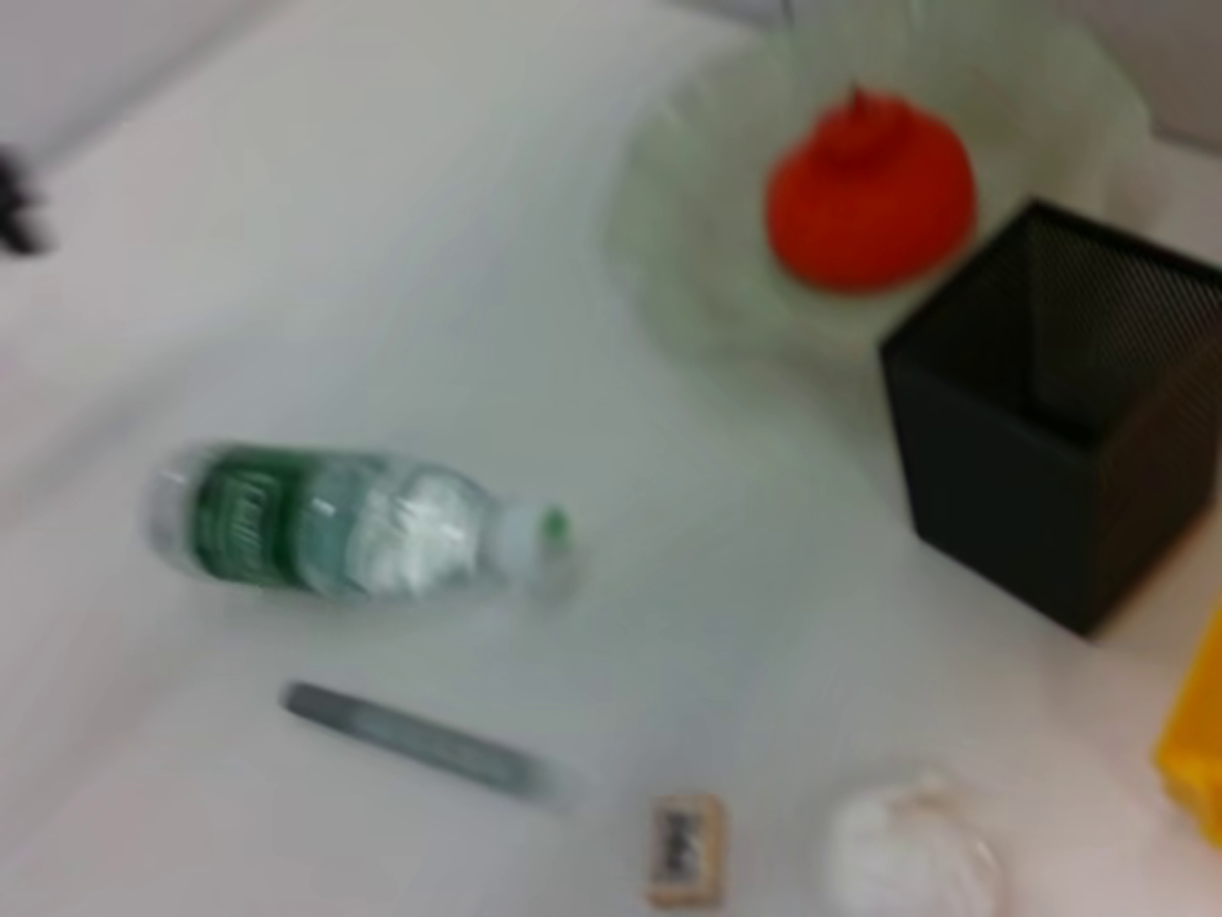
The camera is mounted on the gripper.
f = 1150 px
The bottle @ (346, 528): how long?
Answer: Best guess, 17.2 centimeters.
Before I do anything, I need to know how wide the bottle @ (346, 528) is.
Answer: 5.7 centimeters
